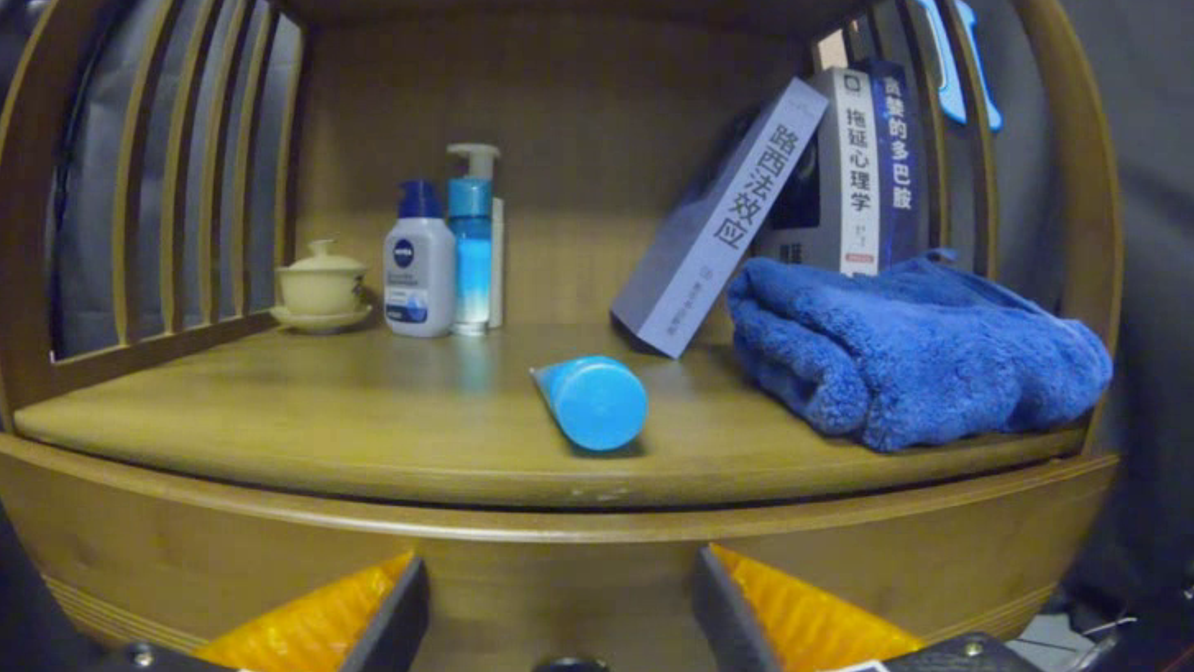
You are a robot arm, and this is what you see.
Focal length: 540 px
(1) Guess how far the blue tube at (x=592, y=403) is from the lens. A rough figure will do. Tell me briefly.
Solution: Estimated at 18 cm.
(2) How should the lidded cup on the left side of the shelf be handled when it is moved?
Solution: It should be kept upright and lifted gently together with its saucer so that the loose lid does not fall.
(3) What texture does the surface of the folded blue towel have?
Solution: Soft, fluffy pile
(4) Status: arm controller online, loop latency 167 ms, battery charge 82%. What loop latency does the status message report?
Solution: The reported loop latency is 167 ms.
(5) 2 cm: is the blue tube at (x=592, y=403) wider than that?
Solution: Yes
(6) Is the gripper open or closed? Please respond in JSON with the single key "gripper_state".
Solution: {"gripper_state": "open"}
